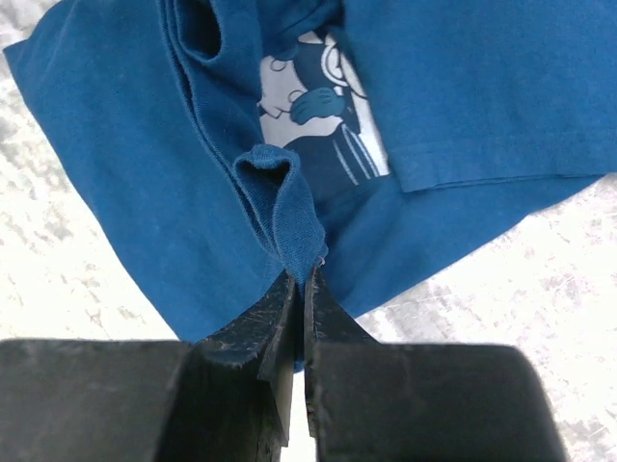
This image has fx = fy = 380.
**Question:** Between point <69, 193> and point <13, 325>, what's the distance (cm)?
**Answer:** 10.7 centimetres

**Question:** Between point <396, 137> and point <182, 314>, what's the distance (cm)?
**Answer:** 16.8 centimetres

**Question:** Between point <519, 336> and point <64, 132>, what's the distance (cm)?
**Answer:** 30.7 centimetres

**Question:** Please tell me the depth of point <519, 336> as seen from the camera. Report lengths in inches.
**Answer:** 9.5 inches

